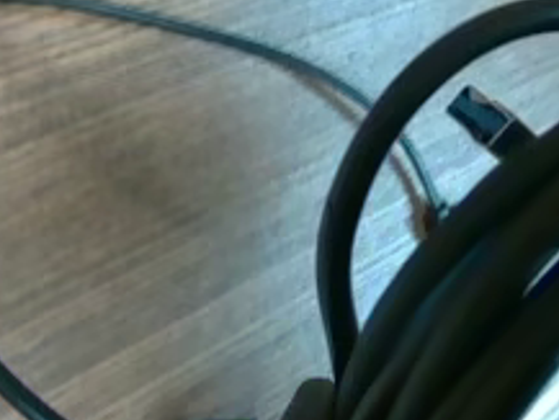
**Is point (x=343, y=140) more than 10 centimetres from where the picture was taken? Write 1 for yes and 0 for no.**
1

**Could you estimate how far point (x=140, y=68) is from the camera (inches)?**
about 9.4 inches

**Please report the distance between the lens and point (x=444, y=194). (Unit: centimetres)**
about 29.8 centimetres

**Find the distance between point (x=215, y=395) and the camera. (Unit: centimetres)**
about 26.3 centimetres

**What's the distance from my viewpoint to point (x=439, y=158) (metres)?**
about 0.296 metres

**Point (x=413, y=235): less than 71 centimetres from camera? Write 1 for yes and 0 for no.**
1

